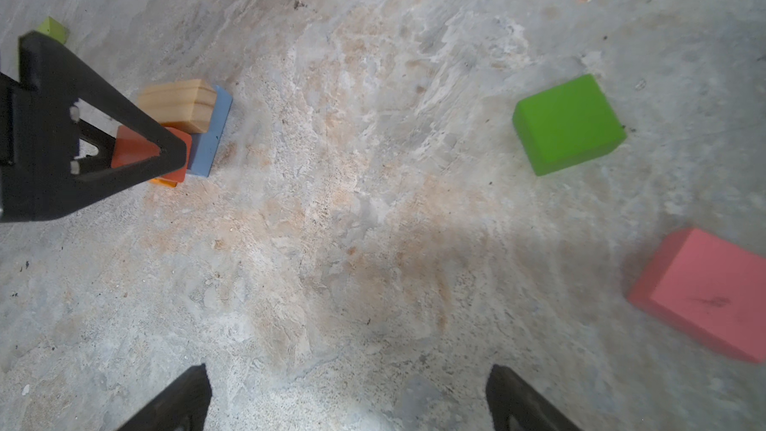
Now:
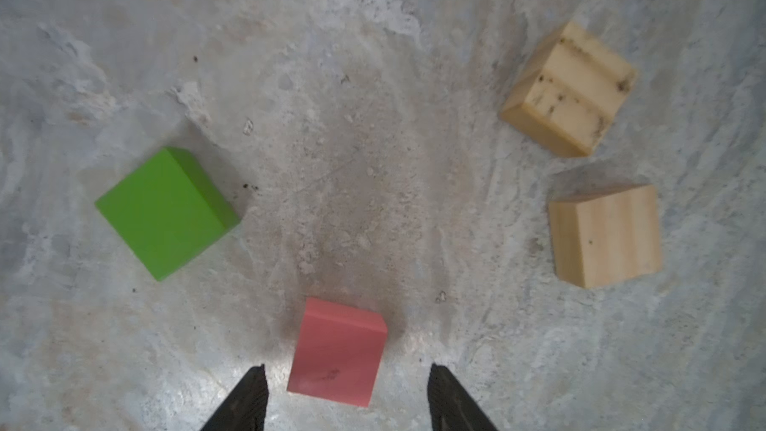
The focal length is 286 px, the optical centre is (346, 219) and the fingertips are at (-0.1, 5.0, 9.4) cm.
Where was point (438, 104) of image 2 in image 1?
out of view
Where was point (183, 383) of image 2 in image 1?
[503, 270]
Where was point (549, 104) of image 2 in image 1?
out of view
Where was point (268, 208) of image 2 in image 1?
[641, 148]
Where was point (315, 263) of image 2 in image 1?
[685, 207]
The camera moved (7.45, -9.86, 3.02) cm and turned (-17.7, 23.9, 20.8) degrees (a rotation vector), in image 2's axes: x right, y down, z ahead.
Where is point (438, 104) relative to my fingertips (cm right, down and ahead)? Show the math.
In image 1: out of view, so can't triangulate
Estimated depth ~ 10.6 cm
Right of the camera ~ 3.4 cm
Down from the camera ~ -4.0 cm
From the fingertips = (right, down, depth) - fingertips = (3.4, -4.0, 10.6) - (-0.1, 5.0, 9.4) = (3.5, -9.0, 1.2) cm
Between the fingers? no
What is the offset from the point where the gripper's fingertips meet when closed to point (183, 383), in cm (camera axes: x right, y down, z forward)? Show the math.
In image 1: (503, 270)
Lens distortion: small
Corrected for the turn = (503, 270) rotated by (17.7, -23.9, -20.8) degrees = (365, 148)
Disparity in y = 148 - 383 = -235 px
Pixels from centre = 148 - 219 = -71 px
Depth = (focal length * move down - pixels from centre * move ahead) / disparity = (286 * (-9.86) - (-71) * 3.02) / (-235) = (-2819.96 - (-214.42)) / (-235) = -2605.54 / (-235) = 11.1 cm
Right of the camera ~ -6.3 cm
Down from the camera ~ 5.9 cm
From the fingertips = (right, down, depth) - fingertips = (-6.3, 5.9, 11.1) - (-0.1, 5.0, 9.4) = (-6.2, 0.9, 1.7) cm
Between the fingers? no
